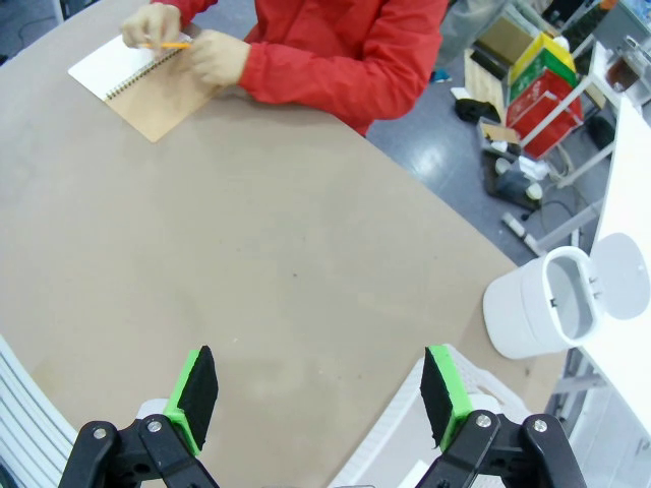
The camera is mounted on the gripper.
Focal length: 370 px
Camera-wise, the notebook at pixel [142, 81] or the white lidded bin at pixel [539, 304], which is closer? the white lidded bin
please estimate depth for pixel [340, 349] 45.4 cm
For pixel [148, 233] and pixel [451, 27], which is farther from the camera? pixel [451, 27]
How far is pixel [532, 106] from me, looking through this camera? 178.6 cm
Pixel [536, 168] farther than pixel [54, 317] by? 127.0 cm
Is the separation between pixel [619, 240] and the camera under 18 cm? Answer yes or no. no
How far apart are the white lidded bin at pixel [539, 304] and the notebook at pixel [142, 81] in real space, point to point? 68.7 cm
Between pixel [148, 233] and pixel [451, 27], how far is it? 182.8 cm
